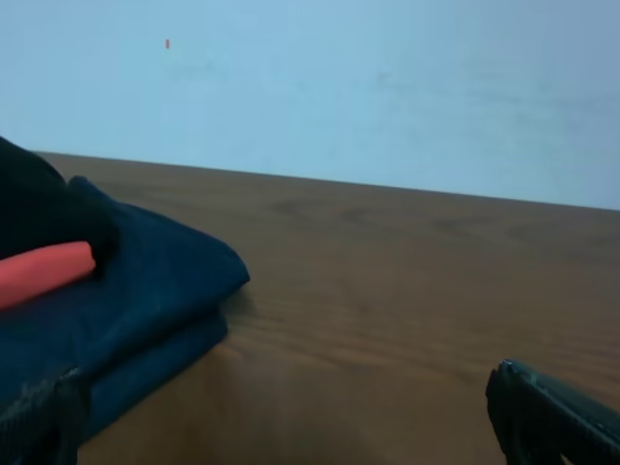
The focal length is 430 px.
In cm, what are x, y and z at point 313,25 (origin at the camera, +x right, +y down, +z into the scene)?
(0.4, -25.5, 52.4)

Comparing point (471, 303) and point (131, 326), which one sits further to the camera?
point (471, 303)

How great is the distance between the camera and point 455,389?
31.7cm

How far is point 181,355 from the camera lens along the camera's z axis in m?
0.292

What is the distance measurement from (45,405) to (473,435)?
280mm

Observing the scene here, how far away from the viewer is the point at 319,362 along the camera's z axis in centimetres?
32.4

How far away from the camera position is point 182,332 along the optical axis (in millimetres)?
285

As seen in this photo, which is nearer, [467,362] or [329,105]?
[467,362]

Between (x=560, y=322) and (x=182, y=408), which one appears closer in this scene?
(x=182, y=408)

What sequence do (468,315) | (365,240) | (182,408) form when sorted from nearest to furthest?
1. (182,408)
2. (468,315)
3. (365,240)

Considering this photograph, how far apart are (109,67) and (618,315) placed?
65.3cm

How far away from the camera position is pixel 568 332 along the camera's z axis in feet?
1.266

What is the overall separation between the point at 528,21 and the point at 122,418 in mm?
586

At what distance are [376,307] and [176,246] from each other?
0.623 feet

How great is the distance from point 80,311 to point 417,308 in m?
0.279

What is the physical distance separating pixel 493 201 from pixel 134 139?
0.520 m

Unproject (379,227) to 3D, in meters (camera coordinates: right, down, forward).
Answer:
(0.082, -0.006, 0.515)

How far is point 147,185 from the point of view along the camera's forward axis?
551 mm

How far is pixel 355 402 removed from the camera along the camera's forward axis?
296mm

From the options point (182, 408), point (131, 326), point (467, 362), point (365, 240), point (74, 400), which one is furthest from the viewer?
point (365, 240)

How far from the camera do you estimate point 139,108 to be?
1.903 ft

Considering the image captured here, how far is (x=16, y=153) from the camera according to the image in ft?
0.916

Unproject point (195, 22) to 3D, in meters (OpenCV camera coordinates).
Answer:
(-0.144, -0.263, 0.527)
